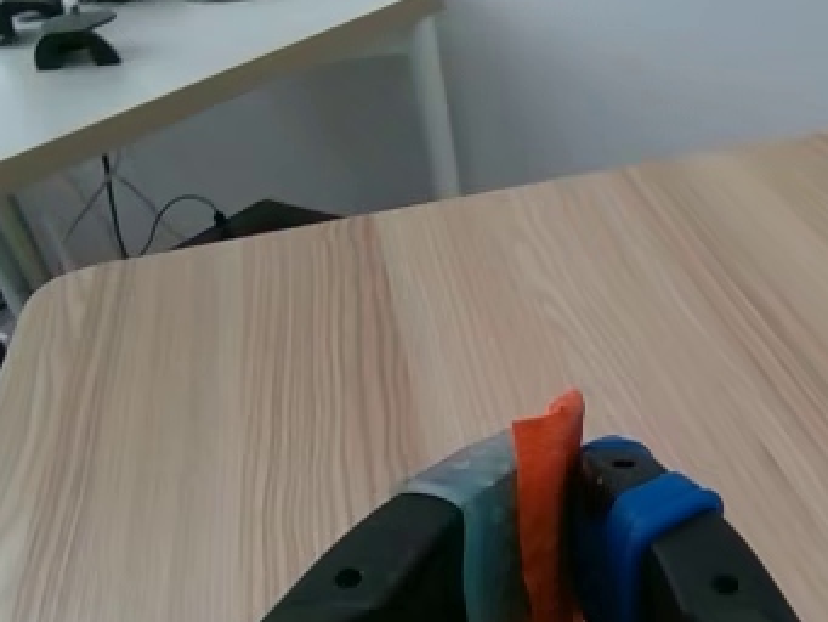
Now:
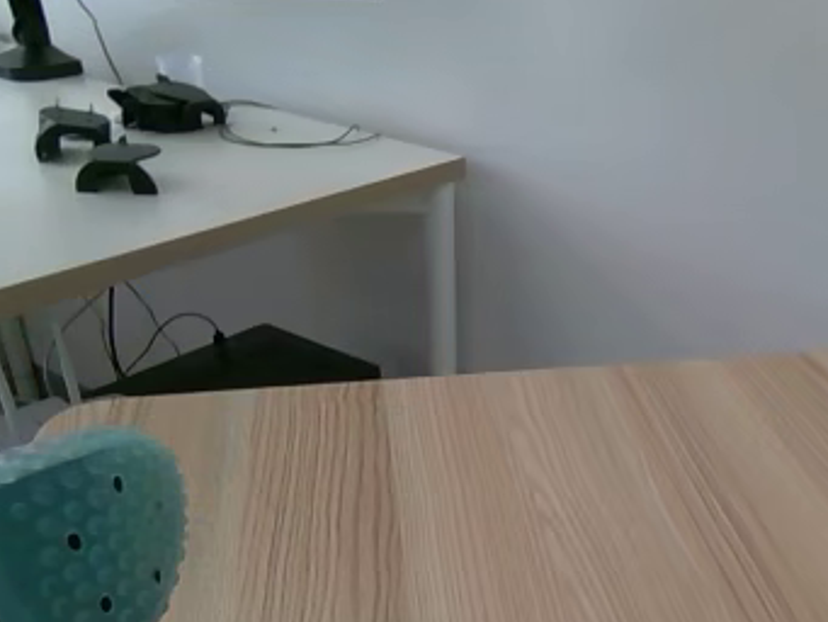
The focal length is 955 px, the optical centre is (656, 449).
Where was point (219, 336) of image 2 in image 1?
[220, 217]
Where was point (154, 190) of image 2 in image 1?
[117, 59]
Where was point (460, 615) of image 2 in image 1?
[475, 429]
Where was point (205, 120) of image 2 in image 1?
out of view
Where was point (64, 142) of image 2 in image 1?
[18, 23]
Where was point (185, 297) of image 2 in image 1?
[182, 183]
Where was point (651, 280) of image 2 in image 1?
[655, 93]
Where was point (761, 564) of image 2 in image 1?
[790, 345]
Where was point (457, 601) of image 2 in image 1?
[471, 415]
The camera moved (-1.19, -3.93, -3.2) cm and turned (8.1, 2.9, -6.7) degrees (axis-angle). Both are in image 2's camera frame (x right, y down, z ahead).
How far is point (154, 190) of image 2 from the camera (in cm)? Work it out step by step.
Match in image 1: (117, 59)
Lens distortion: too large to triangulate
Depth: about 88.2 cm
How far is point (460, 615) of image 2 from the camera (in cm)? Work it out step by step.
Match in image 1: (475, 429)
Lens distortion: small
Corrected for the turn = (475, 429) rotated by (-8.1, -2.9, 6.7) degrees = (419, 541)
Parallax in y = 541 - 615 = -74 px
Pixels from centre = 541 - 449 = 92 px
Depth = (focal length * move down - pixels from centre * move ahead) / parallax = (955 * (-3.93) - 92 * (-3.2)) / (-74) = (-3753.15 - (-294.4)) / (-74) = -3458.75 / (-74) = 46.7 cm
